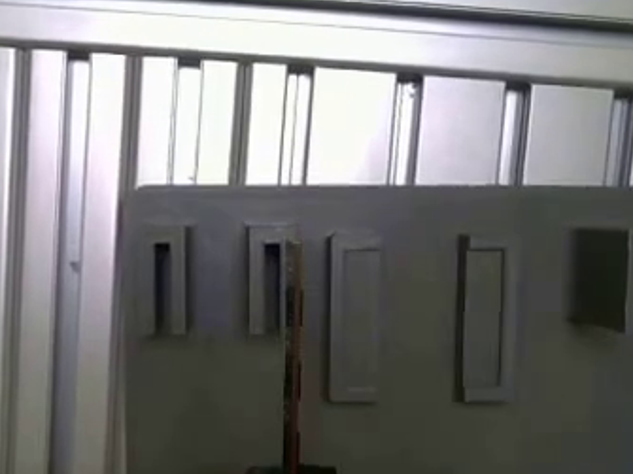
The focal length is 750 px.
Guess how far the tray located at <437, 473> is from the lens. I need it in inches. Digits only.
10.7
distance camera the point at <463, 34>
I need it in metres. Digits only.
0.280
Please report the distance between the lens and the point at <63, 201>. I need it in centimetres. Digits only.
26.3
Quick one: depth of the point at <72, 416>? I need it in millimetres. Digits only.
265
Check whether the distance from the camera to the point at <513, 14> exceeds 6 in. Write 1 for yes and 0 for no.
1
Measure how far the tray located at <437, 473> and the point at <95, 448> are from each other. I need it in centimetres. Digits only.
12.6
